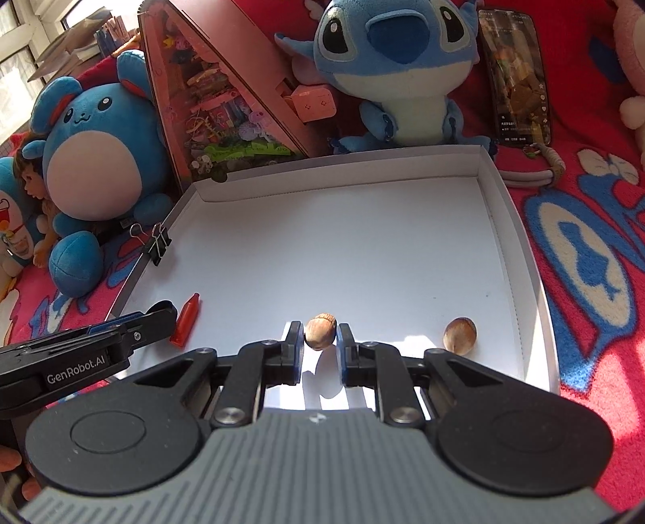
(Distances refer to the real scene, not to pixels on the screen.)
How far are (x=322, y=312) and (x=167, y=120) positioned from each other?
25.5cm

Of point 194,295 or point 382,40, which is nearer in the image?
point 382,40

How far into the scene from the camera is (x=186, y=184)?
0.332 meters

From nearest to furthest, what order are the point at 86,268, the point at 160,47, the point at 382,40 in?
1. the point at 382,40
2. the point at 160,47
3. the point at 86,268

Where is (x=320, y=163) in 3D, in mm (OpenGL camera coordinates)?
(1, 86, -269)

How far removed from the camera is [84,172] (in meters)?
0.266

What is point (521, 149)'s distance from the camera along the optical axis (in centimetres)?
26.3

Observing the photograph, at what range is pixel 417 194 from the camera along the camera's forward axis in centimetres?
24.5

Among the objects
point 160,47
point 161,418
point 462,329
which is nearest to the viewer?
point 161,418

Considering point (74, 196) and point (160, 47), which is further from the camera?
point (74, 196)

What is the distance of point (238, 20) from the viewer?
236mm

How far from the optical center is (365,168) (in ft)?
0.858

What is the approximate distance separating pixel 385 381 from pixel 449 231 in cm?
16.9

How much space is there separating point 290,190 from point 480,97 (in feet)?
0.777

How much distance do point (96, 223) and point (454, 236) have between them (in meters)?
0.433

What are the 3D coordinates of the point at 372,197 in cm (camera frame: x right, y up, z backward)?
(4.7, 5.3, -25.8)

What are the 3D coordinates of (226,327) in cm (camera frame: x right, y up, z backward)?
(-6.8, -5.2, -20.9)

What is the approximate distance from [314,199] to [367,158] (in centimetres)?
6.3

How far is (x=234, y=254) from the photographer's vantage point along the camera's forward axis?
258 millimetres

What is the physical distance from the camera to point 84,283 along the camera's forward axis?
0.899 ft

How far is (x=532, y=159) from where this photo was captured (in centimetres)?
24.4

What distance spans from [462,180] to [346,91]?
0.437 feet

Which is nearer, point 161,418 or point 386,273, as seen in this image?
point 161,418
